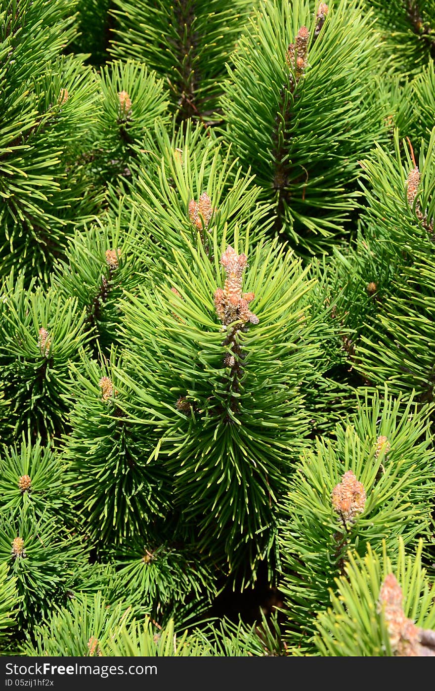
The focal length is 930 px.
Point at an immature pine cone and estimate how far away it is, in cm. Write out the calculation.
Pixel: (348, 496)
Opposite edges: (348, 520), (349, 470)
Size in the image = sqrt((349 - 348)^2 + (520 - 470)^2) = 50 px
True size: about 2.1 cm
Distance = focal length * true size / size in the image = 930 * 2.1 / 50 = 39.1 cm
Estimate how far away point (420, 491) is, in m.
0.444
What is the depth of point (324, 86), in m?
0.501
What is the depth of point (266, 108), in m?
0.508
